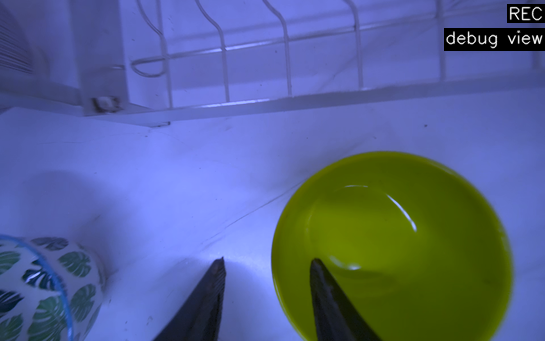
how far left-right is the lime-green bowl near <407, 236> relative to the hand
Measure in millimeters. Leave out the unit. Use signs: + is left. -102
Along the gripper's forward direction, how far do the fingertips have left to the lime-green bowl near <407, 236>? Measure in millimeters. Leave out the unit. 35
